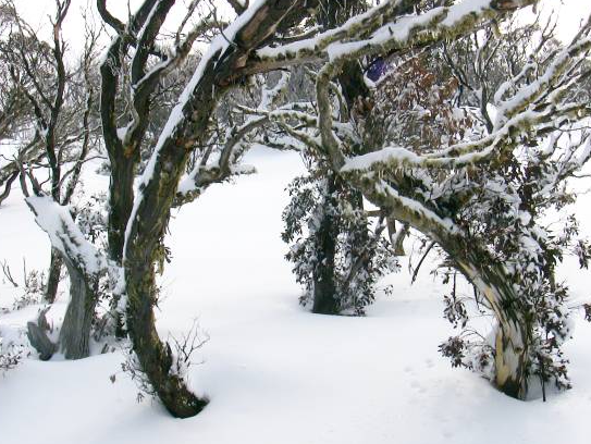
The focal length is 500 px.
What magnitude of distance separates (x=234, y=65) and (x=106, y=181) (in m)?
25.7

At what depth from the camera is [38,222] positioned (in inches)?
260

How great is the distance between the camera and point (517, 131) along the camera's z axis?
3.94m

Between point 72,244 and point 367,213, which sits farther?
point 72,244

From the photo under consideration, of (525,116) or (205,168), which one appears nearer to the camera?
(525,116)

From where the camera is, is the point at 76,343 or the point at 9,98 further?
the point at 9,98

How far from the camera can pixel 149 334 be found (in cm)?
474

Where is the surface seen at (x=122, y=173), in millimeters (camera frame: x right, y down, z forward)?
(-2233, -624, 6491)

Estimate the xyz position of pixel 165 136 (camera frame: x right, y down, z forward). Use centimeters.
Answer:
(-114, -75, 443)

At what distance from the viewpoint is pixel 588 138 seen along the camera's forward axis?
30.7 feet

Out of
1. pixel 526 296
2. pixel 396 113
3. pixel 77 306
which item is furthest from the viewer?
pixel 77 306

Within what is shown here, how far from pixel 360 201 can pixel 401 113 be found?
12.3 ft

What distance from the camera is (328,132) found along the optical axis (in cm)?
406

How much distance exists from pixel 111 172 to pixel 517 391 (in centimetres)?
539

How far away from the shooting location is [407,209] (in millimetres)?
4310

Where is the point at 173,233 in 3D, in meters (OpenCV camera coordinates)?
(-4.76, 0.45, 19.57)

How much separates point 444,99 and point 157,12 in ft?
11.8

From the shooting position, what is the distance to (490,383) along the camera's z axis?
5028 mm

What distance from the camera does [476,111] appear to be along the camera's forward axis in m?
9.92

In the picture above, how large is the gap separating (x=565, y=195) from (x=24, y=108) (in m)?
10.7

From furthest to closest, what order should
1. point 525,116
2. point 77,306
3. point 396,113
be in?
point 77,306 → point 396,113 → point 525,116

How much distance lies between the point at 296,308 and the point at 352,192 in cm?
258

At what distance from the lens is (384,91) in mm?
5908
